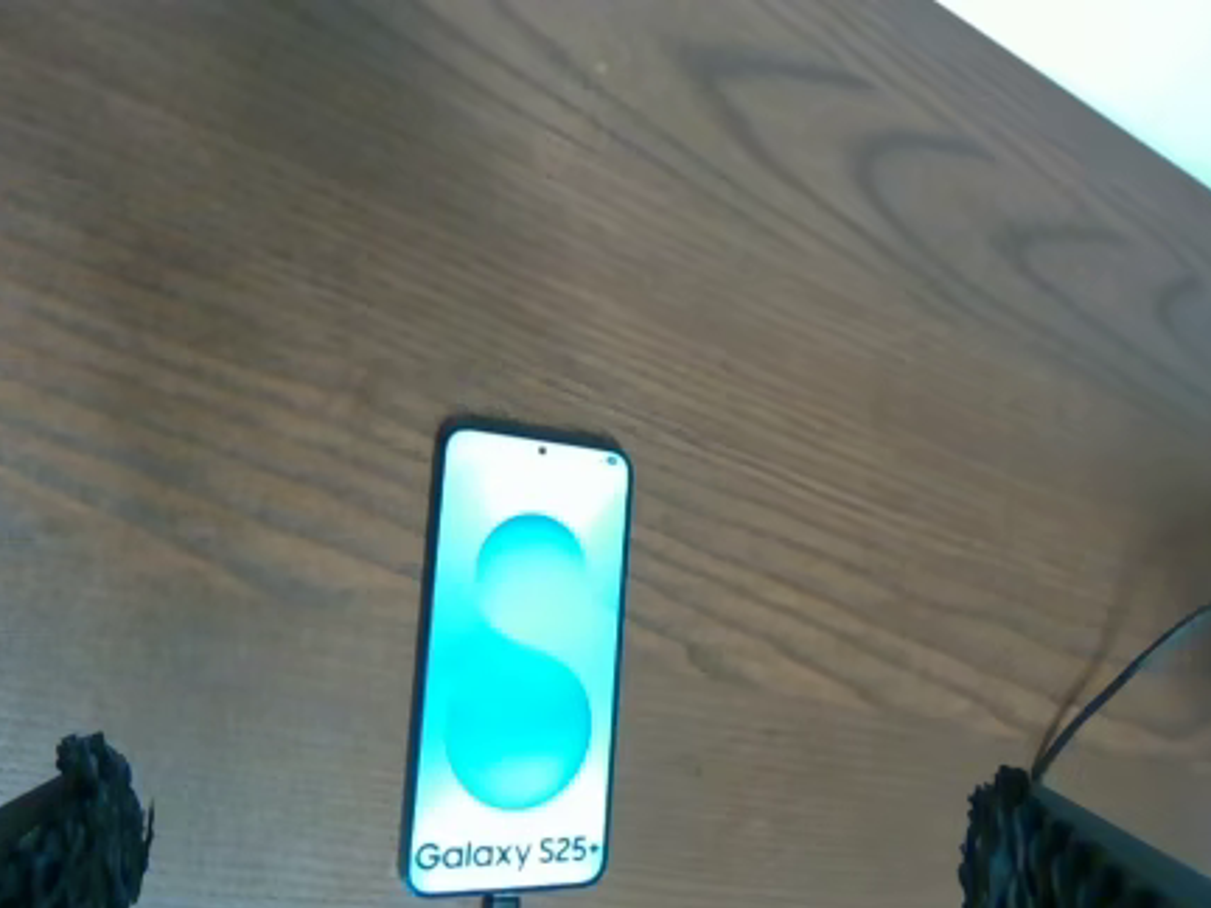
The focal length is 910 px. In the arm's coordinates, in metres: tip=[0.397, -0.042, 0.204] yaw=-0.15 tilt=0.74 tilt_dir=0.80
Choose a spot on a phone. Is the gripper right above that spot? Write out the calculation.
Phone: at (525, 578)
Where the gripper would land: (227, 684)
Gap right in the picture: about 0.096 m
Gap up in the picture: about 0.036 m
Picture right, in the arm's axes = (cos(yaw), sin(yaw)) = (cos(-0.15), sin(-0.15)) = (0.989, -0.149)
Picture up, in the arm's axes = (-sin(yaw), cos(yaw)) = (0.149, 0.989)
Move = gap right * picture right + gap up * picture up = 0.096 * (0.989, -0.149) + 0.036 * (0.149, 0.989) = (0.100, 0.021) m
New position = tip + move = (0.397, -0.042) + (0.100, 0.021) = (0.497, -0.021) m
Length of the move = sqrt(0.100^2 + 0.021^2) = 0.102 m
Lined up (within 0.02 m)? 0.102 >= 0.02, so no
